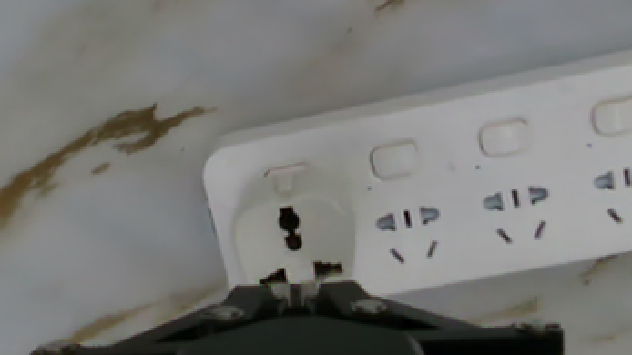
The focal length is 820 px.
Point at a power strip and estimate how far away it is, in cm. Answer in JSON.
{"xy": [583, 161], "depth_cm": 31.4}
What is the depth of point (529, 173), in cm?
31.6
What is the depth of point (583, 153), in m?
0.313
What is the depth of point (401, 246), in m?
0.325
